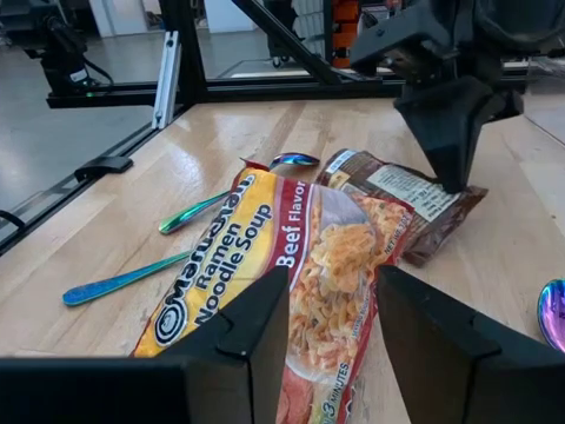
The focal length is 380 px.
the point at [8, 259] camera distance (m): 0.302
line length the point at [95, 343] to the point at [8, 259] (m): 0.140
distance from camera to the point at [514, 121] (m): 0.423
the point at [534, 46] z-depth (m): 0.242
